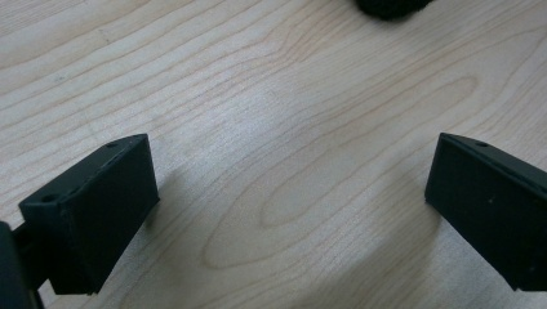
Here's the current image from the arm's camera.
[request] Depth estimate for pixel (14, 115), please. I need it in centimeters. Leave out the unit.
[reply] 10.7
[request] How much distance separates the camera from pixel (119, 201)? I need it in centimeters. Leave out the unit.
[reply] 6.7
[request] Estimate how far from the lens pixel (431, 30) is. I need it in centimeters. Leave out the unit.
[reply] 12.6
[request] Depth of pixel (207, 280) from the viewer? I need it in centimeters. Leave out the unit.
[reply] 8.7
[request] How far back from the lens is pixel (216, 198)? I need it in centimeters. Leave out the unit.
[reply] 9.6
[request] I'd like the distance from the camera to pixel (296, 53). I need it in centimeters. Leave out the unit.
[reply] 12.0
